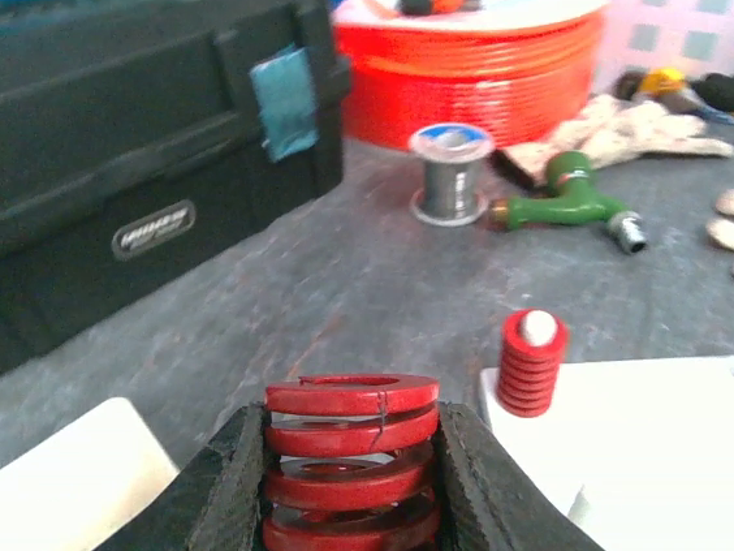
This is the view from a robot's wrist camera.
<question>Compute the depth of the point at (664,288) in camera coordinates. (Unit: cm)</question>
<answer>35.7 centimeters, roughly.</answer>
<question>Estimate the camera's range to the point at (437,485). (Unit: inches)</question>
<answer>Somewhere near 3.4 inches.</answer>
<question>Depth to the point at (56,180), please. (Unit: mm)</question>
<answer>About 294 millimeters from the camera.</answer>
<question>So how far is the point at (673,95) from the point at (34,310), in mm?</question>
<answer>Somewhere around 661 millimeters.</answer>
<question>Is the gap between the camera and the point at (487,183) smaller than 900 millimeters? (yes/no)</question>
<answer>yes</answer>
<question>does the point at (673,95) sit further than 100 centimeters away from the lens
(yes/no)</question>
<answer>no</answer>
